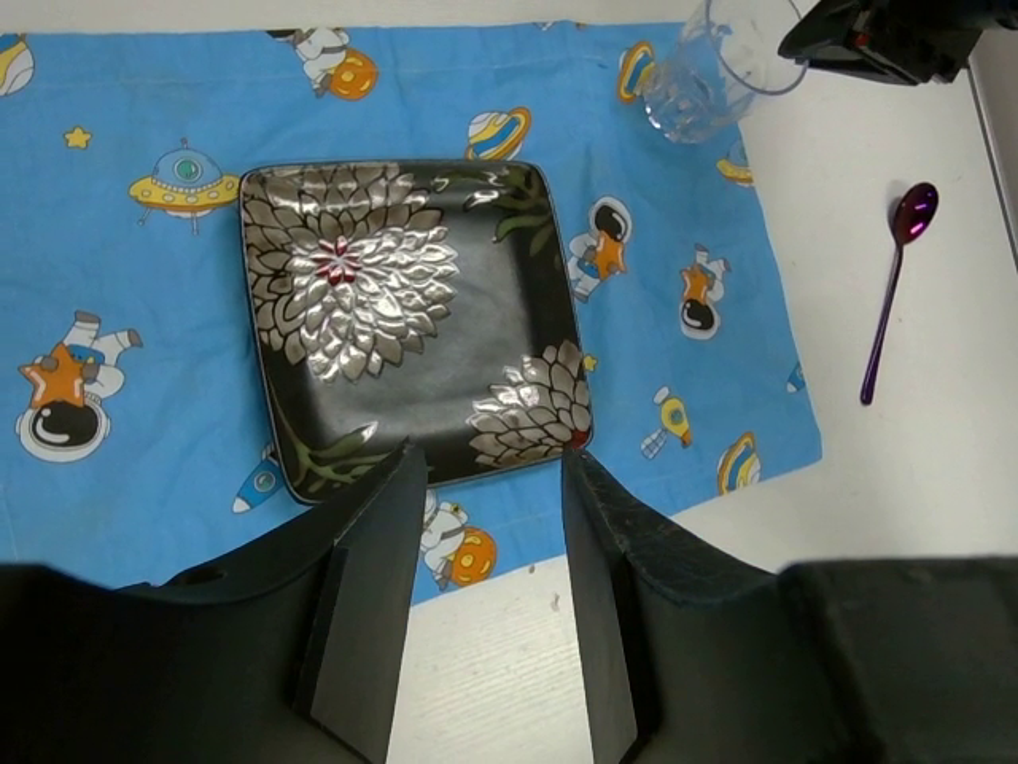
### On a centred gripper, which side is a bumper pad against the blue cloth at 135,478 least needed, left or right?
right

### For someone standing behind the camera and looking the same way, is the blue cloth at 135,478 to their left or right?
left

